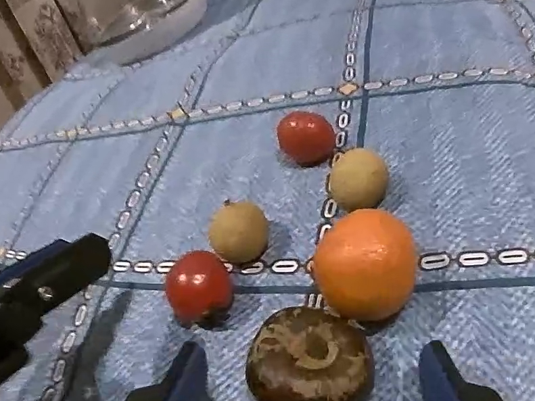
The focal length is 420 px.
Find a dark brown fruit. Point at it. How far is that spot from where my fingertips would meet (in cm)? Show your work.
Where the fingertips would meet: at (312, 359), depth: about 12.9 cm
Dark brown fruit: at (308, 361), depth: about 12.5 cm
Ahead = object depth - fingertip depth = 12.5 - 12.9 = -0.4 cm
Right of the fingertips: about -0.1 cm
Down from the fingertips: about 0.0 cm
Total distance = sqrt(ahead^2 + right^2 + down^2) = sqrt((-0.4)^2 + (-0.1)^2 + 0.0^2) = 0.4 cm
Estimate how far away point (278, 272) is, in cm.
17.8
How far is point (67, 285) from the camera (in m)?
0.135
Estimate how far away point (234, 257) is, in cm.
17.7
